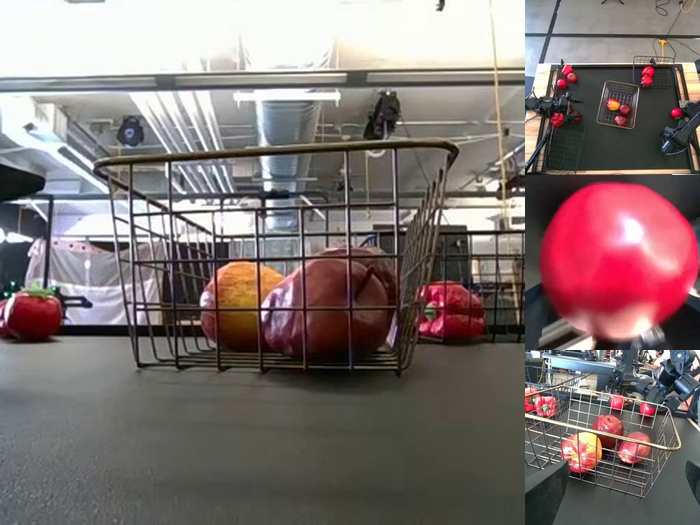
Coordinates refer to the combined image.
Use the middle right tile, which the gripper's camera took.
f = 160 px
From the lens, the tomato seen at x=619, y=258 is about 64 millimeters away.
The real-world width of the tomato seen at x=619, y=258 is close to 74 millimeters.
